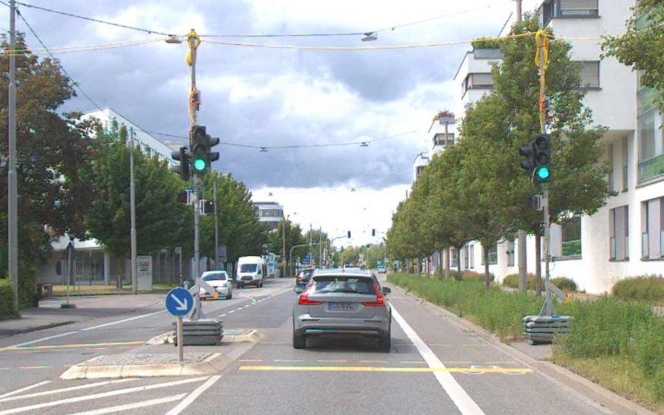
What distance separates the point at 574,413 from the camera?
11.1 m

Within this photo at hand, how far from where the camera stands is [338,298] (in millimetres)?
18555

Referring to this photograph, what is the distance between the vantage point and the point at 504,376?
49.0 ft

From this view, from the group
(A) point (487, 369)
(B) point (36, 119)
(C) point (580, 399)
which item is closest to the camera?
(C) point (580, 399)

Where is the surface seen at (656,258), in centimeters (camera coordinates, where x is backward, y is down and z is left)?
(-4095, 191, -1286)

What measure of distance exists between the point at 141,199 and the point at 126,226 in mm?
1973

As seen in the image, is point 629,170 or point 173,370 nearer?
point 173,370

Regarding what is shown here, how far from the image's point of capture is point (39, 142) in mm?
41223

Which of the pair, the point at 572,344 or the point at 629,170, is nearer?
the point at 572,344

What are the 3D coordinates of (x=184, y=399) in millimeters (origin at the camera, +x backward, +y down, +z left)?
(-12338, 2154, 1741)

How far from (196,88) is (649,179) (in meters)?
26.2

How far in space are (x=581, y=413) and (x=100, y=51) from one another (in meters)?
13.6

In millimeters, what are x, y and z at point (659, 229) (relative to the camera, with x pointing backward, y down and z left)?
(-40586, 824, -12824)

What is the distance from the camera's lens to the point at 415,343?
21.6 metres

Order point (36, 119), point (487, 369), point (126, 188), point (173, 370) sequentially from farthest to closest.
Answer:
point (126, 188) → point (36, 119) → point (487, 369) → point (173, 370)

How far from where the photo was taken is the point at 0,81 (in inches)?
1736

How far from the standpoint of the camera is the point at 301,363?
55.8 feet

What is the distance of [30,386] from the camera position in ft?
47.7

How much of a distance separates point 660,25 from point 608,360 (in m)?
5.72

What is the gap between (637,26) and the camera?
10879 mm

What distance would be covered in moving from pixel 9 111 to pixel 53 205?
3829 mm

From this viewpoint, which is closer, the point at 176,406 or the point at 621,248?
the point at 176,406

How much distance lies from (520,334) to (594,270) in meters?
31.6
